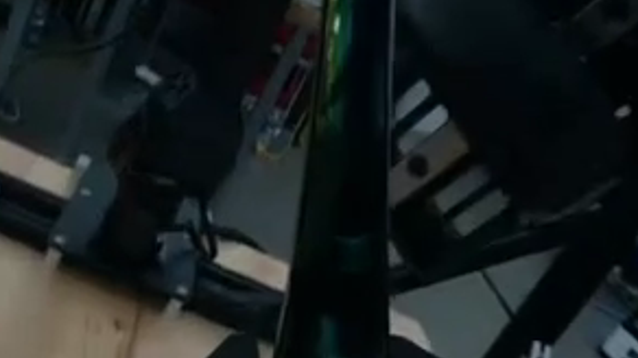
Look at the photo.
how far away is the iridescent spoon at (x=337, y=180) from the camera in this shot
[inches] ~3.4 inches
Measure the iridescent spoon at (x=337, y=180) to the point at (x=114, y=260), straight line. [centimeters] ~52.2 centimeters
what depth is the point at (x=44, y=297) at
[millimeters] ~514 millimeters
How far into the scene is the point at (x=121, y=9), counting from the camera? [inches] ~111.8 inches
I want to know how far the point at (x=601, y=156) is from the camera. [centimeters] ~15.9 centimeters
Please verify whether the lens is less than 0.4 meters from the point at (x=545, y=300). no
